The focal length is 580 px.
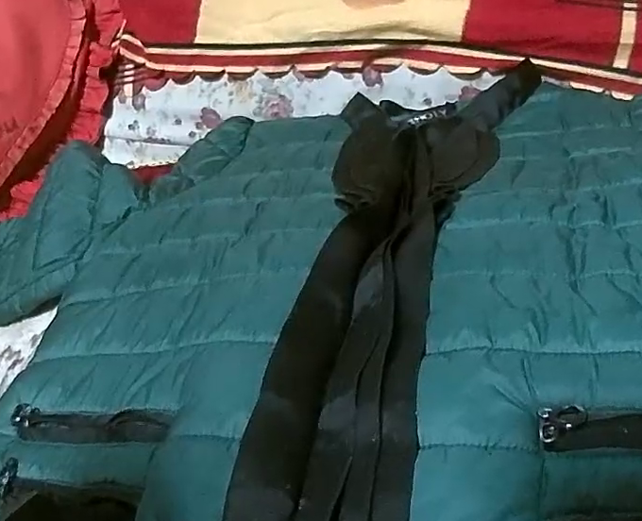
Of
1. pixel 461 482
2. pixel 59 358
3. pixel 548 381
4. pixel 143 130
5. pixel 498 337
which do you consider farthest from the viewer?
pixel 143 130

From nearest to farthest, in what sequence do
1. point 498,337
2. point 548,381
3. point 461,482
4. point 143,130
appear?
point 461,482 < point 548,381 < point 498,337 < point 143,130

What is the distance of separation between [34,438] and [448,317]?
0.220 m

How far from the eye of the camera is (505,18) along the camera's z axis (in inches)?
18.44

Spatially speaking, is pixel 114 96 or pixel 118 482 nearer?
pixel 118 482

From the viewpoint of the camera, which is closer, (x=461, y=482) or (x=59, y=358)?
(x=461, y=482)

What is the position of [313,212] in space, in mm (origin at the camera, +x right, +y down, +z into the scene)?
(-5, -29, 360)

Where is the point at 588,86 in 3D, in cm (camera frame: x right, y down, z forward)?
(22.6, -16.3, 46.2)

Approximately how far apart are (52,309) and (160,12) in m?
0.336

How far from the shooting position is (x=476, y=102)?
45.9cm

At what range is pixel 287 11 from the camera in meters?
0.538

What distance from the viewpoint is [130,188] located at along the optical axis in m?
0.442

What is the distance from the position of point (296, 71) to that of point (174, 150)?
0.160 metres

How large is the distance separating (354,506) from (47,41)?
0.630 meters

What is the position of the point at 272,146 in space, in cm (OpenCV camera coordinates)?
(-4.3, -9.7, 48.9)

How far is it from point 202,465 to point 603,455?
0.150 meters

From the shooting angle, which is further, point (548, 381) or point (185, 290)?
point (185, 290)

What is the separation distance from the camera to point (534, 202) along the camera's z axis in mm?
310

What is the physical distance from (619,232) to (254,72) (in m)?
0.402

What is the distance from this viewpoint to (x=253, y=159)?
1.552ft

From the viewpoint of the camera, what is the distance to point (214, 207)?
15.90 inches

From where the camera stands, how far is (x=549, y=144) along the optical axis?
1.263ft

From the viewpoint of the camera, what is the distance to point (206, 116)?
588 mm
